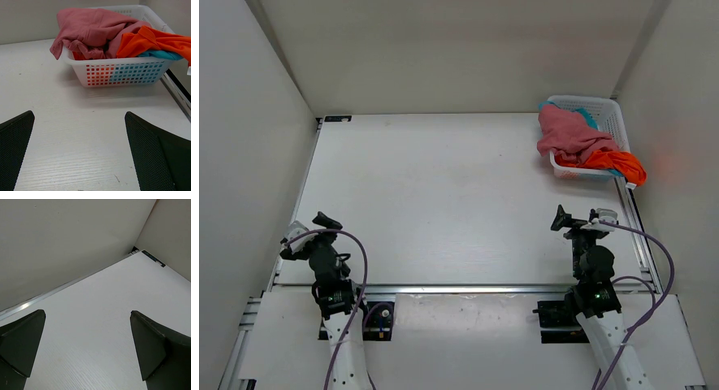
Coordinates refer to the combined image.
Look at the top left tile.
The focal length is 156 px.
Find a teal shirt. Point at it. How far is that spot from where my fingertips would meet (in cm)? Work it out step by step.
Where the fingertips would meet: pixel (78, 115), depth ≈ 14.9 cm
Teal shirt: pixel (159, 54), depth ≈ 30.1 cm
Ahead = object depth - fingertip depth = 30.1 - 14.9 = 15.2 cm
Right of the fingertips ≈ 15.0 cm
Down from the fingertips ≈ -10.1 cm
Straight-line distance = sqrt(ahead^2 + right^2 + down^2) = sqrt(15.2^2 + 15.0^2 + (-10.1)^2) = 23.6 cm
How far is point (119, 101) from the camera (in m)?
0.36
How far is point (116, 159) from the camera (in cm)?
26.9
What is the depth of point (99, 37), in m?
0.34
